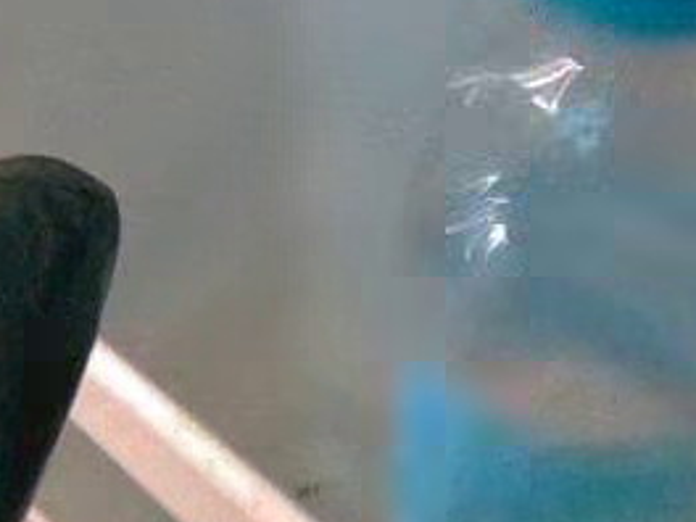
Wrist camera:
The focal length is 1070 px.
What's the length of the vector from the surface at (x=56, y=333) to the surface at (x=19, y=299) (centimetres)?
0.9 cm
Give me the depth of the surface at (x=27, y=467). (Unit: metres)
0.086 m
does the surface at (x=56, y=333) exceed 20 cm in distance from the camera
Nope
